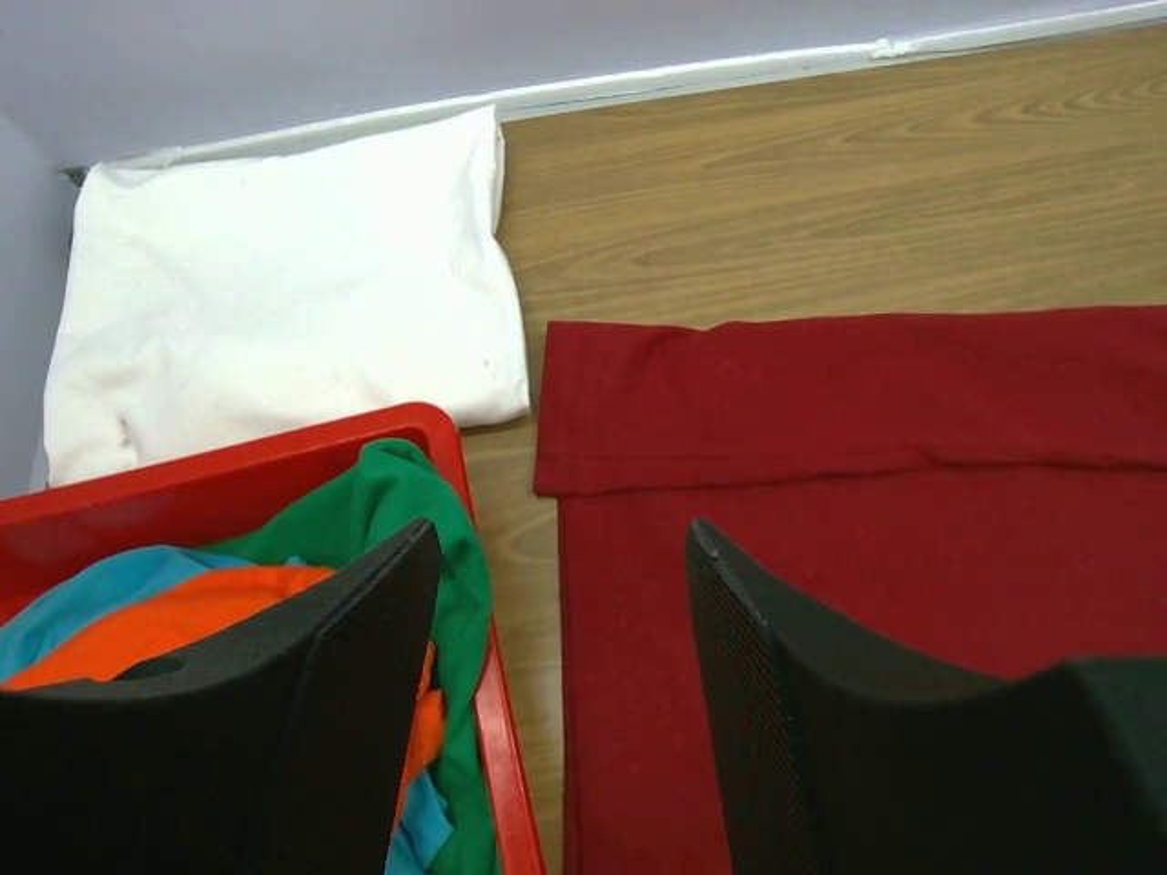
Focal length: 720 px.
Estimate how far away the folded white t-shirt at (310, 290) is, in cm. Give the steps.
Real span ~ 26.1 cm
Edge pixels: (59, 326), (507, 263)
Span in the image = sqrt((507 - 59)**2 + (326 - 263)**2) = 452 px
Distance from the camera = focal length * real span / span in the image = 720 * 26.1 / 452 = 41.6 cm
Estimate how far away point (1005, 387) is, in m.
0.395
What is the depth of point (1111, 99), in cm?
48.7
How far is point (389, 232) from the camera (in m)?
0.436
